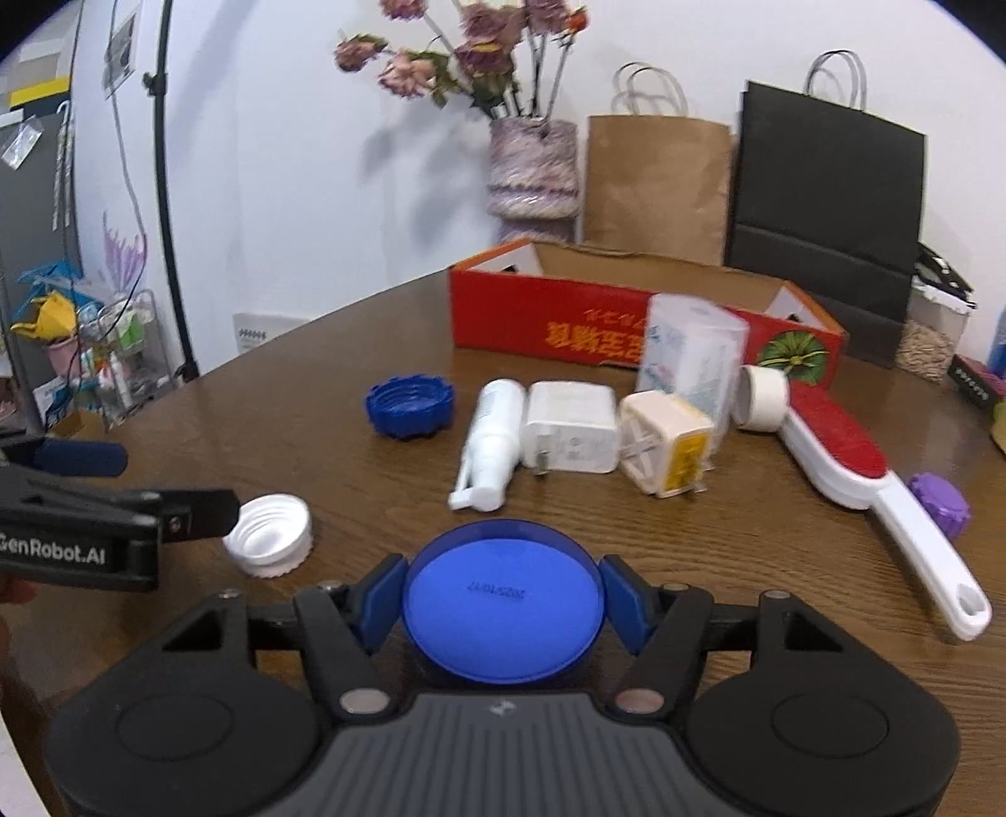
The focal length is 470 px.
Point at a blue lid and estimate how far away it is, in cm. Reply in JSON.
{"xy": [403, 406], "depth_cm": 27.6}
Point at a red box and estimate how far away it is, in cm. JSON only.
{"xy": [536, 299], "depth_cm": 35.4}
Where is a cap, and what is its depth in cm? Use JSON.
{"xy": [267, 543], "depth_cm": 17.8}
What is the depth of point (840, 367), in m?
0.424
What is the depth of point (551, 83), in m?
0.549
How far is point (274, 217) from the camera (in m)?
0.901
